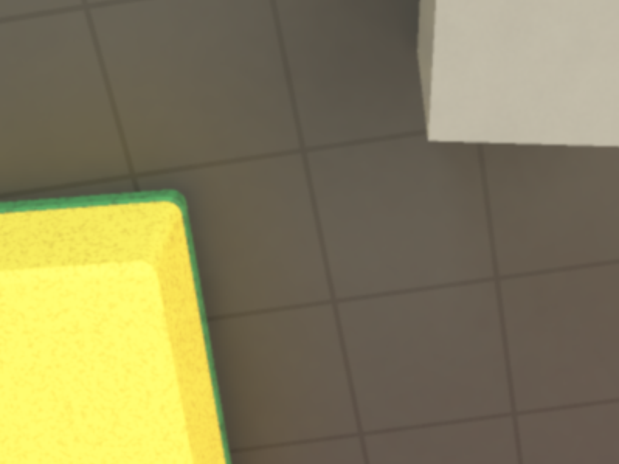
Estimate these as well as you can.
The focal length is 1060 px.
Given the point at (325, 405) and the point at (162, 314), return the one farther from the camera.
The point at (325, 405).

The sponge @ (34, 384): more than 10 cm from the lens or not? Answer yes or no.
Yes.

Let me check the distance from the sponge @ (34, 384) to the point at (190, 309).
3.9 cm.

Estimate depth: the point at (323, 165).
25.4 cm.

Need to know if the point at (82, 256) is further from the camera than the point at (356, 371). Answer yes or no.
No.

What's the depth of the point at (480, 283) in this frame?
26.5 cm.

